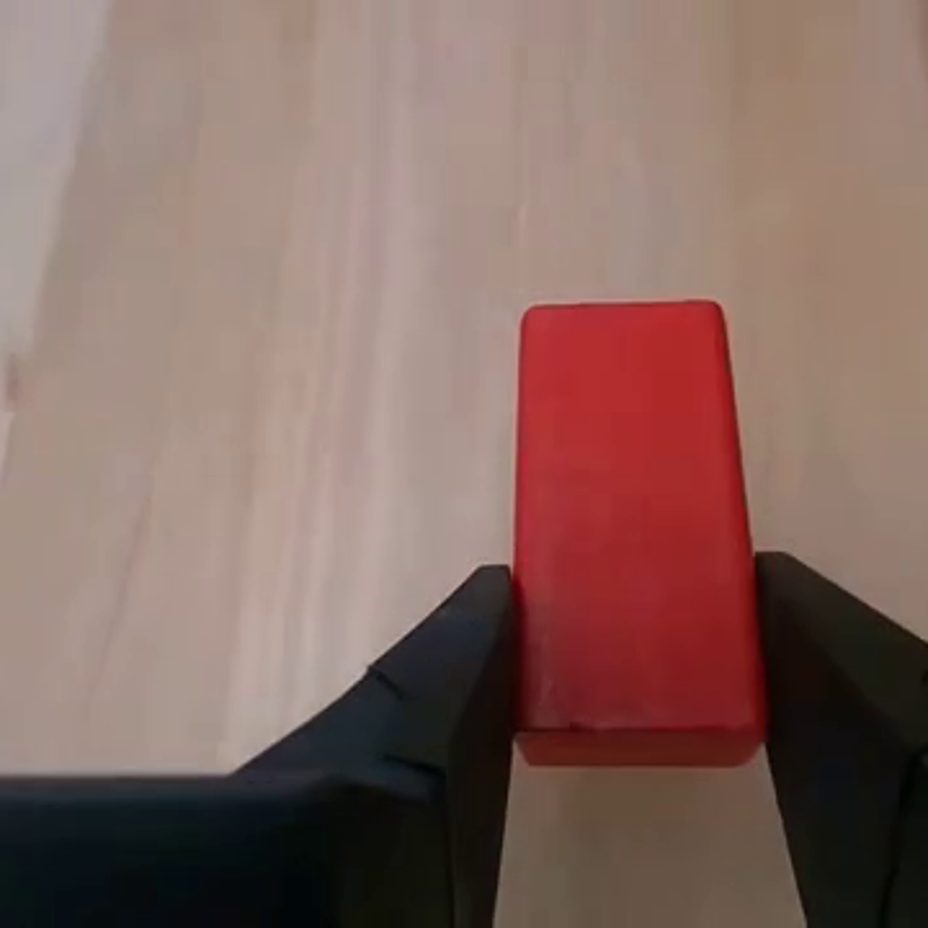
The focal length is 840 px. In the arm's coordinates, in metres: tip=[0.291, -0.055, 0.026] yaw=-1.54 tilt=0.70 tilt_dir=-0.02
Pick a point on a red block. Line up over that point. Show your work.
Red block: at (635, 527)
Going straight down, the gripper lands at: (612, 619)
Offset right in the image ≈ 0.000 m
Offset up in the image ≈ 0.008 m
Image right, in the arm's axes = (cos(yaw), sin(yaw)) = (cos(-1.54), sin(-1.54)) = (0.031, -1.000)
Image up, in the arm's axes = (-sin(yaw), cos(yaw)) = (1.000, 0.031)
Move = offset right × image right + offset up × image up = 0.000 × (0.031, -1.000) + 0.008 × (1.000, 0.031) = (0.008, 0.000) m
New position = tip + move = (0.291, -0.055) + (0.008, 0.000) = (0.299, -0.055) m
Distance to move = √(0.008² + 0.000²) = 0.008 m
Lined up before the move (within 0.02 m)? 0.008 < 0.02, so yes
